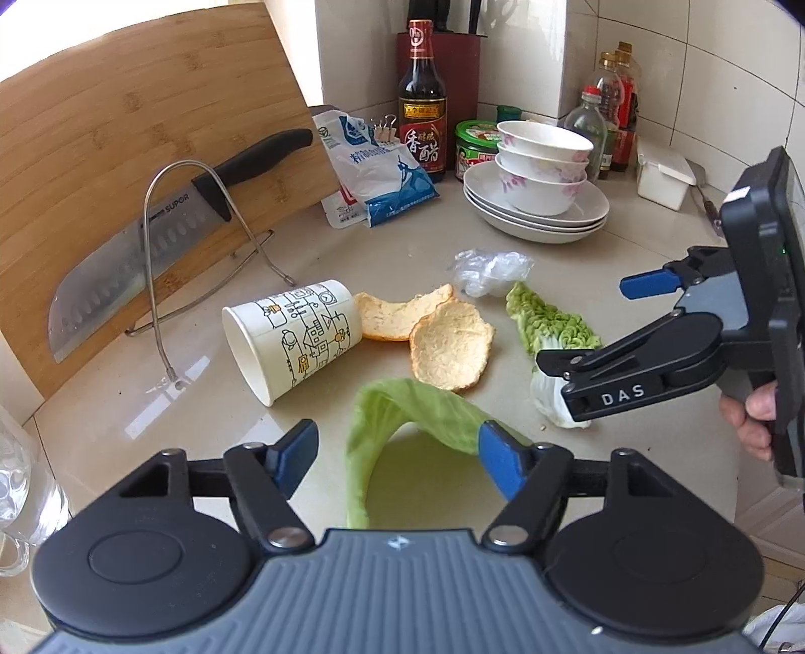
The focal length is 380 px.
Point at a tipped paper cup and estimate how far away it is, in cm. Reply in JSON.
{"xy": [292, 337], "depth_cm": 23.6}
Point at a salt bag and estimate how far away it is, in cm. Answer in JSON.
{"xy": [373, 177], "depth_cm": 41.3}
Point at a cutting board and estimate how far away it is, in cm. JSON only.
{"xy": [127, 151], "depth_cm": 21.1}
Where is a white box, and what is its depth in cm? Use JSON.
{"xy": [659, 177], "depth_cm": 48.0}
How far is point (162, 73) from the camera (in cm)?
21.4
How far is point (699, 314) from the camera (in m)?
0.14
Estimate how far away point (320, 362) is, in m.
0.25
